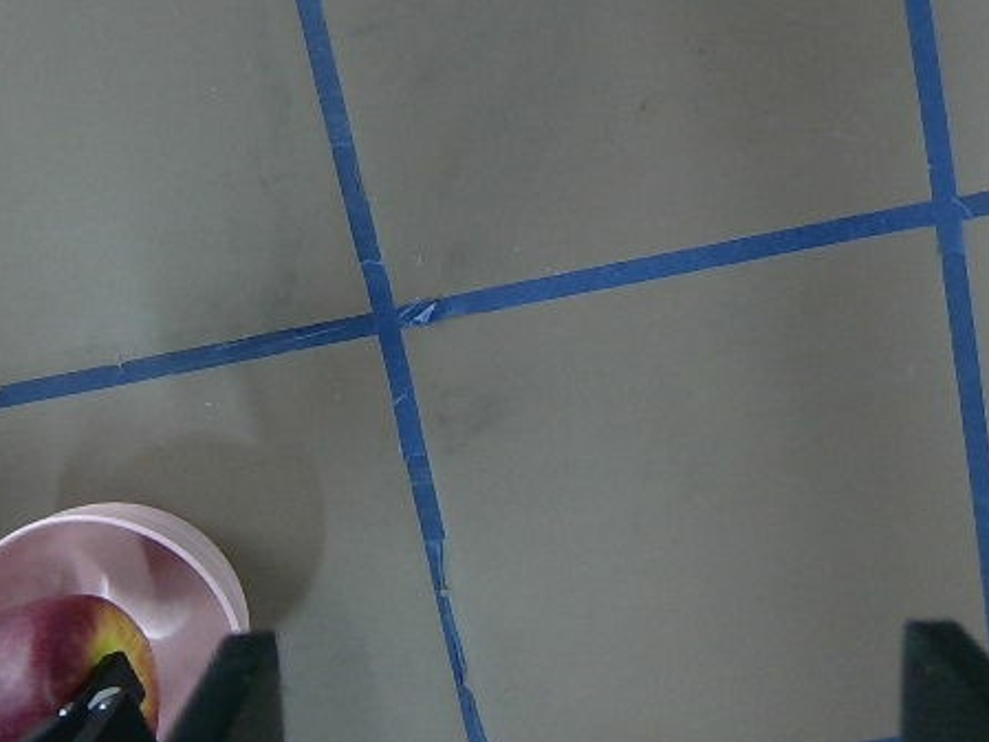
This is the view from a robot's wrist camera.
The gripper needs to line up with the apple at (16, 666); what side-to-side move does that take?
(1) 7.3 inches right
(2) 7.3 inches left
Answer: (2) 7.3 inches left
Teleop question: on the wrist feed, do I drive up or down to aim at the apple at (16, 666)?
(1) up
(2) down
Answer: (2) down
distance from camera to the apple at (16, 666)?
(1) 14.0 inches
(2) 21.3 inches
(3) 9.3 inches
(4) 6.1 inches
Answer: (1) 14.0 inches
